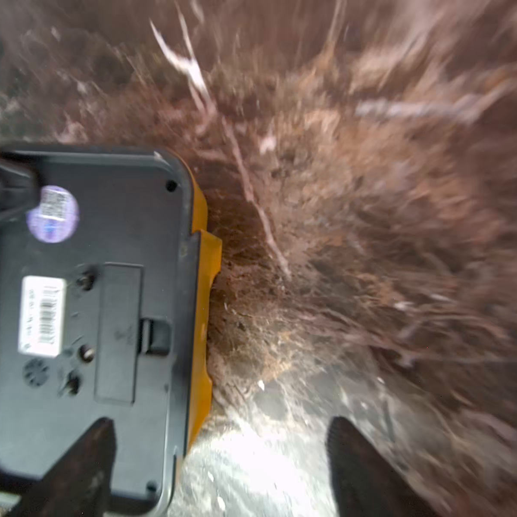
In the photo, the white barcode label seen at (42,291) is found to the left of the gripper.
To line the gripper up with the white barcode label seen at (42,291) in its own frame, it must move 2 centimeters up.
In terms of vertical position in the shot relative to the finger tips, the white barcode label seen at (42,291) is further up.
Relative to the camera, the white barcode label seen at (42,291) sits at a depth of 13 centimeters.
